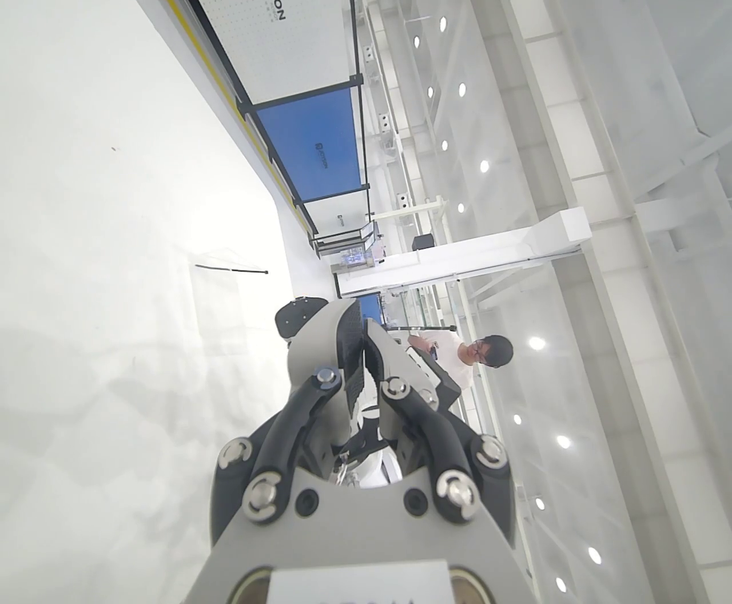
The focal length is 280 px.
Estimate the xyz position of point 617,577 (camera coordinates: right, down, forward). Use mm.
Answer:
(2906, 2935, 2636)

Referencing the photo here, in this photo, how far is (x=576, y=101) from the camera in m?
2.456

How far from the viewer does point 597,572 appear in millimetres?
2906

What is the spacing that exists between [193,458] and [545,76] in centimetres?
398.6

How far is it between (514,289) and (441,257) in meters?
1.233

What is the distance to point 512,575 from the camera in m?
0.048

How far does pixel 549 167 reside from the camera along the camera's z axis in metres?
2.867

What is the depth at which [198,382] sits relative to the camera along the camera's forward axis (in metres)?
0.264

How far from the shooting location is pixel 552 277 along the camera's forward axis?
3070 millimetres

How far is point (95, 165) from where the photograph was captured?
19.3 cm

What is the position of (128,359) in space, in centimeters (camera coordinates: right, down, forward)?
(-17.7, 3.1, 19.4)

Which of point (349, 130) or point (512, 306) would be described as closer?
point (349, 130)

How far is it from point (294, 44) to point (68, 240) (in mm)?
2234

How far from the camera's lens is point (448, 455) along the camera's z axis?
0.220 feet

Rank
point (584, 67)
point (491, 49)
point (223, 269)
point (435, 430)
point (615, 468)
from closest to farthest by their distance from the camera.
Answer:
point (435, 430) < point (223, 269) < point (584, 67) < point (615, 468) < point (491, 49)

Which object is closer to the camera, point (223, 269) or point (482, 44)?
point (223, 269)

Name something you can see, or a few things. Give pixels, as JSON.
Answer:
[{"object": "loose zip tie", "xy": [246, 271]}]

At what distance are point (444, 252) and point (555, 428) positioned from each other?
8.851 ft
